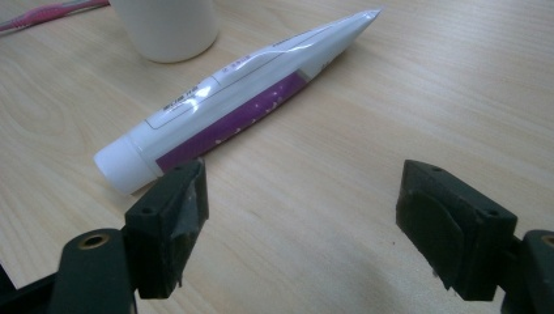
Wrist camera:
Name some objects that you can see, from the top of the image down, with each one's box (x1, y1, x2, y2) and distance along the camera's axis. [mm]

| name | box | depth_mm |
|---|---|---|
| white cup | [110, 0, 218, 63] | 199 |
| white purple toothpaste tube | [94, 10, 380, 194] | 166 |

